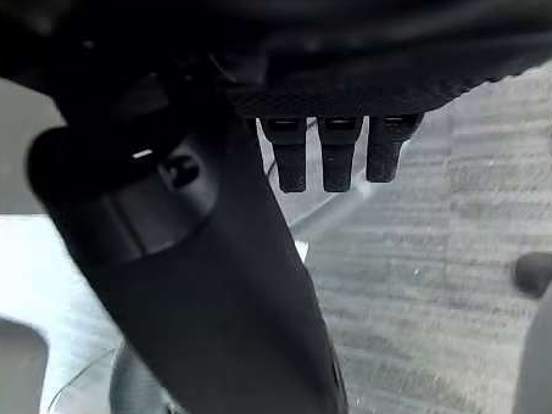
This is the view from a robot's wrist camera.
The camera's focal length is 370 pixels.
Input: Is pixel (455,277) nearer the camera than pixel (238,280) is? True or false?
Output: false
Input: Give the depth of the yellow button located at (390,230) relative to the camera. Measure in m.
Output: yellow button not visible
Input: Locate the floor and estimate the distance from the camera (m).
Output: (463,199), 0.571 m
